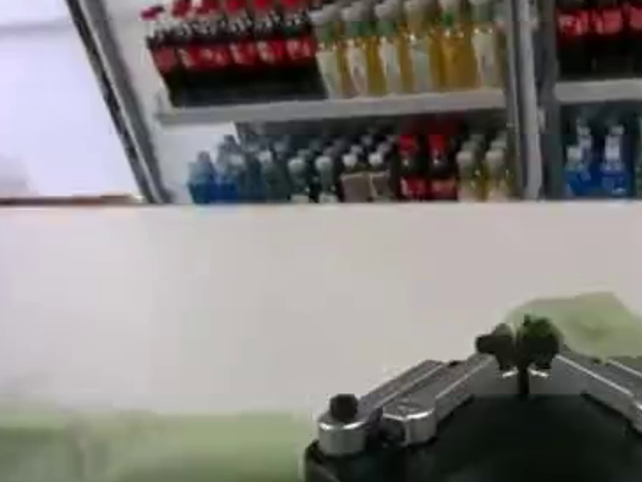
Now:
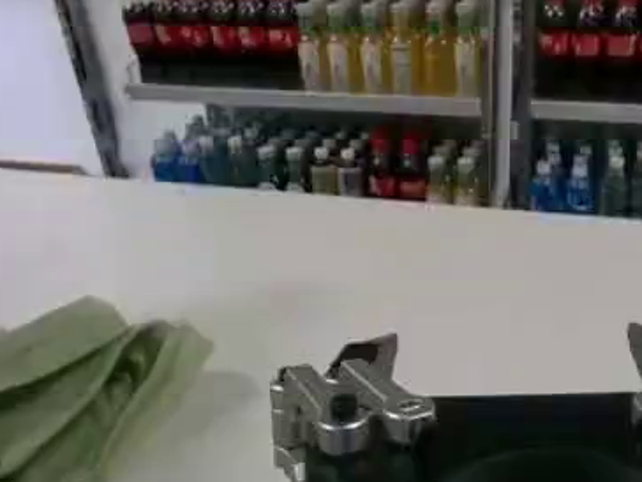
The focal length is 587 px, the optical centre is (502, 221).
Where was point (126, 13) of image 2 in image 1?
[150, 41]
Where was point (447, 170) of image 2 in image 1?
[476, 165]
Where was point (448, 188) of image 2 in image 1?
[479, 182]
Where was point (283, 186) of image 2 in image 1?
[315, 196]
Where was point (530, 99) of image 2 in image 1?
[554, 84]
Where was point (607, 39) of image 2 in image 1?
[629, 12]
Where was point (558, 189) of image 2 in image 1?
[592, 174]
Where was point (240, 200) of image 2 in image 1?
[262, 217]
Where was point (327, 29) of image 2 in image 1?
[343, 34]
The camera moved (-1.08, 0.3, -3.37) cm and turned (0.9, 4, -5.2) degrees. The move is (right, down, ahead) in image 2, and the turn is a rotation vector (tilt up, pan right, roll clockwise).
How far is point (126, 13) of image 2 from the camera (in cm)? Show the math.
Same point in image 1: (150, 41)
Lens distortion: small
Without the rotation = (150, 41) rotated by (-0.9, -4, 5.2) degrees = (112, 9)
Shift in x = 112 - 126 = -14 px
Pixels from centre = 112 - 502 = -390 px
Depth = (focal length × move right - pixels from centre × move ahead) / shift = (587 × (-1.08) - (-390) × (-3.37)) / (-14) = (-633.96 - 1314.3) / (-14) = -1948.26 / (-14) = 139.2 cm
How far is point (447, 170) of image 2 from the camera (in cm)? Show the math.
Same point in image 1: (476, 165)
Lens distortion: small
Without the rotation = (476, 165) rotated by (-0.9, -4, 5.2) degrees = (440, 170)
Shift in x = 440 - 447 = -7 px, too small to triangulate
Estimated depth ≈ 138.9 cm
